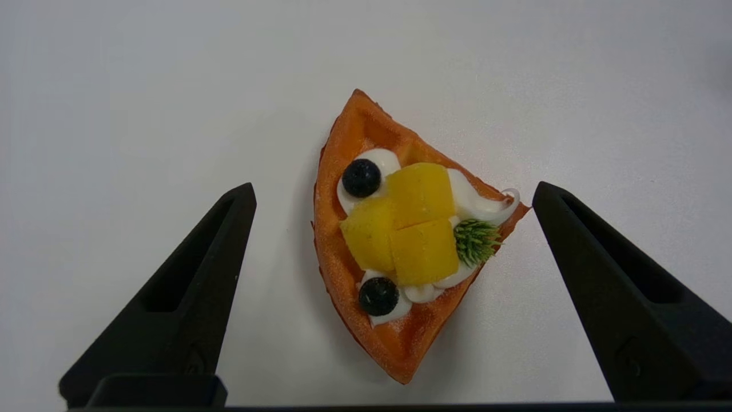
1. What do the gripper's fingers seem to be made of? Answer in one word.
Plastic
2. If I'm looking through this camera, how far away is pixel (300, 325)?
15.5 centimeters
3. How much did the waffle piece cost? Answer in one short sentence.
I can't tell its price from the photo.
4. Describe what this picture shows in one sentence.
A wedge of what looks like waffle, topped with white cream, yellow chunks, two dark berries and a green sprig, lies on a pale surface between two black gripper fingers.
